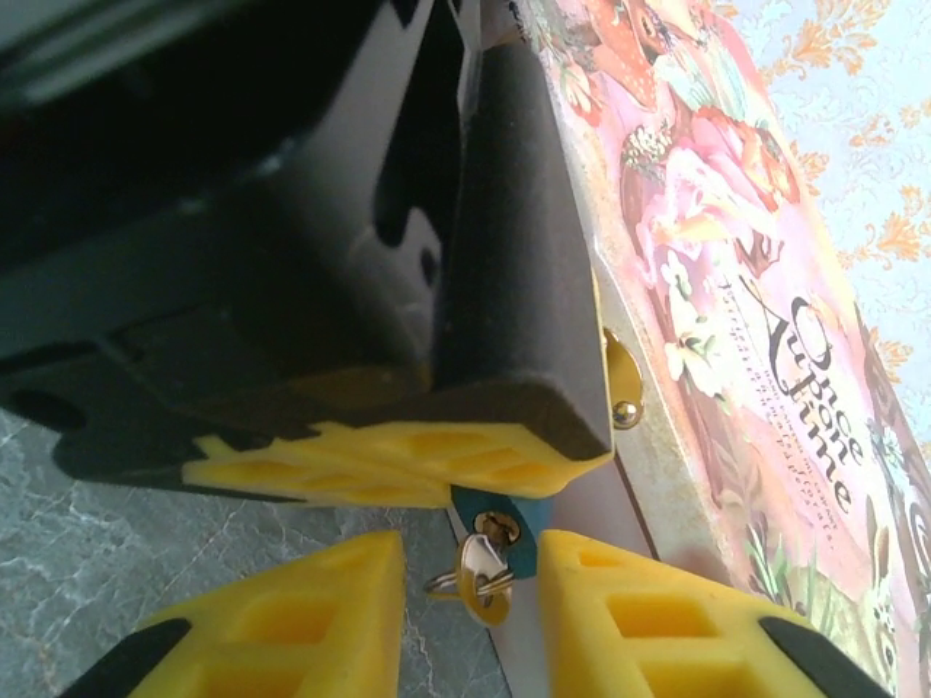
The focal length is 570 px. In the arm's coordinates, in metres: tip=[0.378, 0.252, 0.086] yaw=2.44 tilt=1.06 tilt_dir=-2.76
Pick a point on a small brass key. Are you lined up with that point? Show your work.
Small brass key: at (480, 580)
Going straight down, the gripper lands at: (473, 558)
Error right in the image: about 0.001 m
Error up in the image: about -0.004 m
Image right, in the arm's axes = (cos(yaw), sin(yaw)) = (cos(2.44), sin(2.44)) = (-0.764, 0.645)
Image up, in the arm's axes = (-sin(yaw), cos(yaw)) = (-0.645, -0.764)
Move = error right * image right + error up * image up = 0.001 * (-0.764, 0.645) + (-0.004) * (-0.645, -0.764) = (0.002, 0.004) m
New position = tip + move = (0.378, 0.252) + (0.002, 0.004) = (0.380, 0.256) m
Distance to move = sqrt(0.002^2 + 0.004^2) = 0.004 m
Lined up (within 0.02 m)? 0.004 < 0.02, so yes
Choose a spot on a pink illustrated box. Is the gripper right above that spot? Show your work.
Pink illustrated box: at (728, 278)
Going straight down, the gripper lands at: (473, 558)
Error right in the image: about 0.077 m
Error up in the image: about 0.074 m
Image right, in the arm's axes = (cos(yaw), sin(yaw)) = (cos(2.44), sin(2.44)) = (-0.764, 0.645)
Image up, in the arm's axes = (-sin(yaw), cos(yaw)) = (-0.645, -0.764)
Move = error right * image right + error up * image up = 0.077 * (-0.764, 0.645) + 0.074 * (-0.645, -0.764) = (-0.107, -0.007) m
New position = tip + move = (0.378, 0.252) + (-0.107, -0.007) = (0.271, 0.245) m
Distance to move = sqrt((-0.107)^2 + (-0.007)^2) = 0.107 m
Lined up (within 0.02 m)? 0.107 >= 0.02, so no
